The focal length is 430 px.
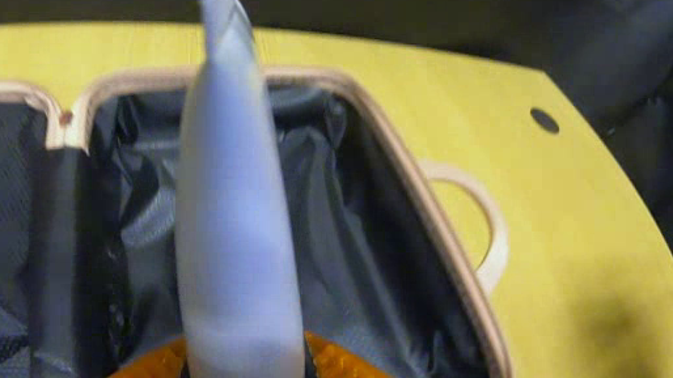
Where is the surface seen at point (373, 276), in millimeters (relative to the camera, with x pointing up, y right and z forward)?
(-68, 27, 279)

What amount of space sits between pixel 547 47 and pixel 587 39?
104mm

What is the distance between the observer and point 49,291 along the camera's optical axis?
0.15 metres

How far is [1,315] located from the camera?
14.6 centimetres

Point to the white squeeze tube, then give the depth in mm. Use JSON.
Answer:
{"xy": [236, 212], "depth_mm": 95}

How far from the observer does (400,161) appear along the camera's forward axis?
0.29 meters

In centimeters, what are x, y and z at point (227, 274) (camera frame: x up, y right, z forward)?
(-2.3, -2.5, 9.4)

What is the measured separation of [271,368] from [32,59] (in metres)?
0.41

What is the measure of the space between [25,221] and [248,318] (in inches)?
6.70

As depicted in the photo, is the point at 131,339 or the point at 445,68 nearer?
the point at 131,339

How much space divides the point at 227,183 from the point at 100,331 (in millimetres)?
137

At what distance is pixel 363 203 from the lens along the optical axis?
0.31 meters

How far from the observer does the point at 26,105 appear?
0.22m

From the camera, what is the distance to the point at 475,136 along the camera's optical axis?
45.6 centimetres

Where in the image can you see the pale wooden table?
(600, 302)

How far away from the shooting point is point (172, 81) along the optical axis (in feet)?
0.89

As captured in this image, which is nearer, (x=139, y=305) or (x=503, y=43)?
(x=139, y=305)

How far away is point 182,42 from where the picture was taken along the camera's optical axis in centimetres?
40.1

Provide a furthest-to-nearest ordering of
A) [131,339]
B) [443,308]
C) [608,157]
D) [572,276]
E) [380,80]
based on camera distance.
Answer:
[608,157]
[380,80]
[572,276]
[443,308]
[131,339]
